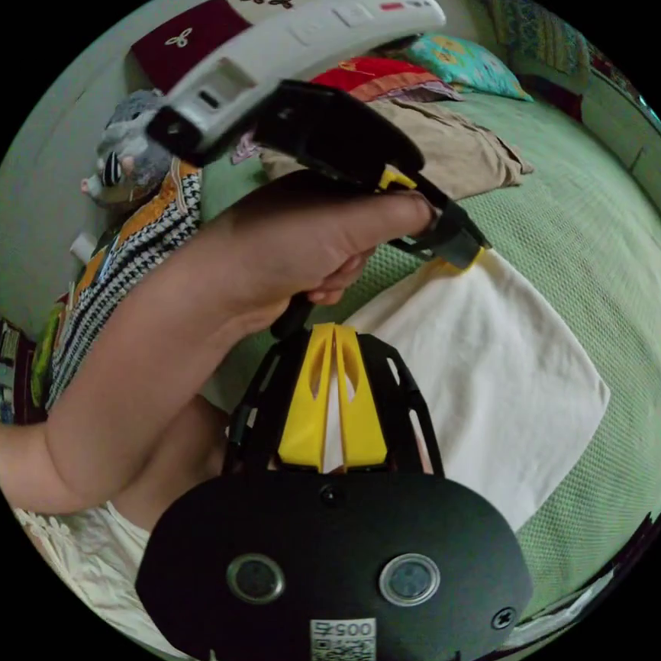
distance from camera to point (x=475, y=383):
0.172 m
point (x=477, y=203) distance from lens:
0.220 m
range to point (x=256, y=359):
0.273 m
distance from camera to point (x=453, y=352):
0.187 m
point (x=481, y=308) z distance from camera:
0.188 m
camera range to point (x=475, y=267):
0.200 m
point (x=456, y=362) z distance from camera:
0.184 m
estimated 3D distance, point (x=475, y=383) to point (x=475, y=267):
0.128 m
